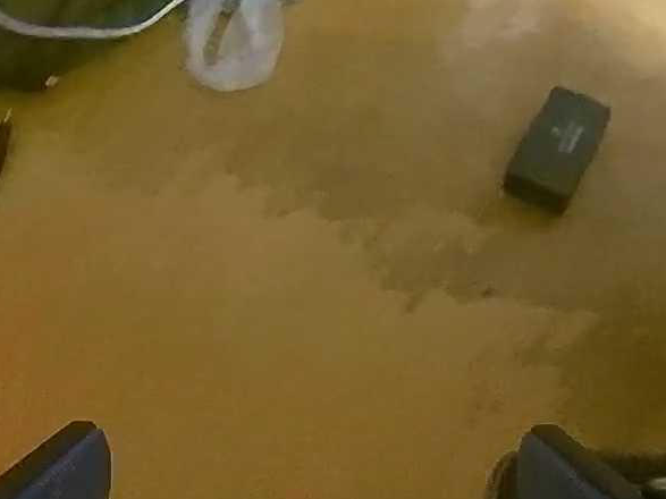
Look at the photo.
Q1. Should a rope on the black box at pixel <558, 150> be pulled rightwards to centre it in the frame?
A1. no

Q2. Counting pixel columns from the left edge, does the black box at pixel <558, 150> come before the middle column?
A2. no

